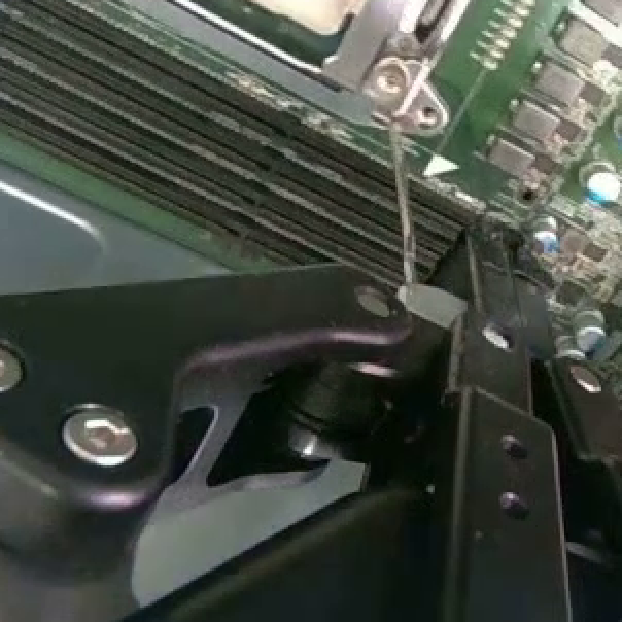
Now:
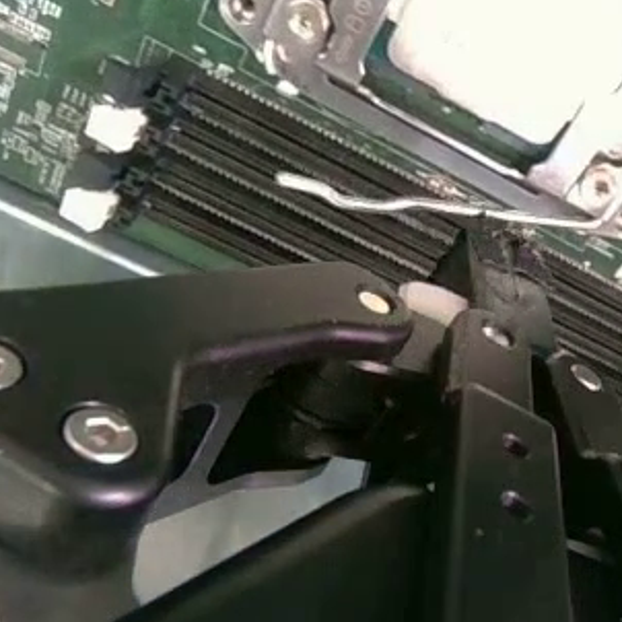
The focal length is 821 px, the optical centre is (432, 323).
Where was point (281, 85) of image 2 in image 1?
out of view
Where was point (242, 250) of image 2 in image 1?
[70, 153]
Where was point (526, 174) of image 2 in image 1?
[321, 67]
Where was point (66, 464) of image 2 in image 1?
on the gripper
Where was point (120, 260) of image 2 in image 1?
out of view
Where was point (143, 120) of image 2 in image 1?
out of view
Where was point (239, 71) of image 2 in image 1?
out of view
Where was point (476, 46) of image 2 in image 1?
out of view
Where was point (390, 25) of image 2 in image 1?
out of view
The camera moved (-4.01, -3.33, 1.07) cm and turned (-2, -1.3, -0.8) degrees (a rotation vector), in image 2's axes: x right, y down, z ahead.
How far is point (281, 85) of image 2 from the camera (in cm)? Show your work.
Same point in image 1: out of view, so can't triangulate
Estimated depth ≈ 17.0 cm
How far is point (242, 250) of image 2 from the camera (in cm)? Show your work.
Same point in image 1: (70, 153)
Lens distortion: small
Without the rotation = (70, 153) rotated by (2, 1.3, 0.8) degrees = (92, 120)
Shift in x = 92 - 242 = -150 px
Pixels from centre = 92 - 432 = -340 px
Depth = (focal length · move right - pixels from centre · move ahead) / shift = (821 · (-4.01) - (-340) · 1.07) / (-150) = (-3292.21 - (-363.8)) / (-150) = -2928.41 / (-150) = 19.5 cm
